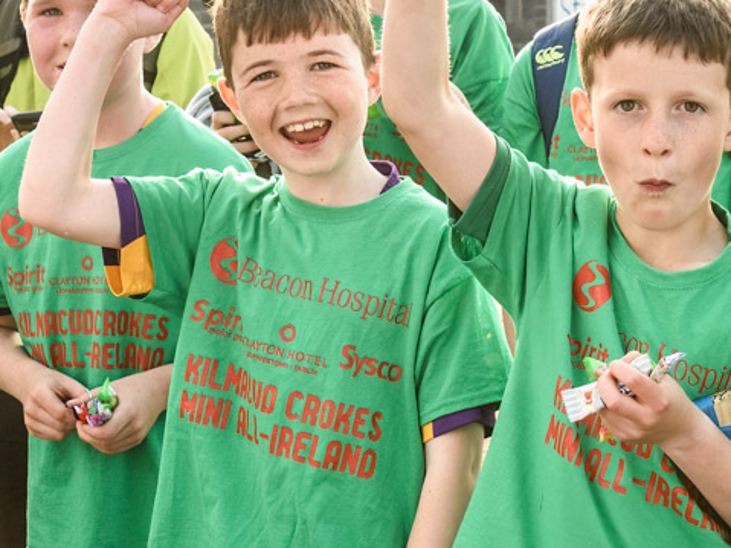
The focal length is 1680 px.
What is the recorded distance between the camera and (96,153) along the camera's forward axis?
3308 millimetres

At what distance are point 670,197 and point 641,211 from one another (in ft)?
0.16

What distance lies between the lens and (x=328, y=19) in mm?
2791

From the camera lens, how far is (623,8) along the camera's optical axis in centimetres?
246

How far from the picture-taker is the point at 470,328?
8.96 feet

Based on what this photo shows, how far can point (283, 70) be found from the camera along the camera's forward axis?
279 cm

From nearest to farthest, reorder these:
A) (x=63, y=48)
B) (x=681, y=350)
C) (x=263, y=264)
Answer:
(x=681, y=350) → (x=263, y=264) → (x=63, y=48)

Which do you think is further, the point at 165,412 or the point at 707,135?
the point at 165,412

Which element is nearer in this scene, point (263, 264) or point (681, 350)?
point (681, 350)

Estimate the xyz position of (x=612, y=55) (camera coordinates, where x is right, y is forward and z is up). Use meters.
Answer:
(0.36, 2.44, 0.32)

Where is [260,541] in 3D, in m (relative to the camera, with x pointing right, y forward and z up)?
(-0.17, 2.81, -0.44)

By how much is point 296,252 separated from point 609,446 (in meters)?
0.67

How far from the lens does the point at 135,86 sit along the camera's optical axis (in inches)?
132

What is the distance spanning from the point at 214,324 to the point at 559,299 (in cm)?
69

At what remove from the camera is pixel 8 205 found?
3350mm

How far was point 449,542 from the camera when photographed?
2689 millimetres

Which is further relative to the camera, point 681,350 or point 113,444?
point 113,444

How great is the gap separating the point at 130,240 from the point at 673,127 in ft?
3.24

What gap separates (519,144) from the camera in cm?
390

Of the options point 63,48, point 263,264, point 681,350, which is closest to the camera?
point 681,350

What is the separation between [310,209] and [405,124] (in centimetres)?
38

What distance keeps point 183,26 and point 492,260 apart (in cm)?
225

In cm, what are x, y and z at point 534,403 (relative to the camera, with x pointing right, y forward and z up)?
(25, 253, -20)
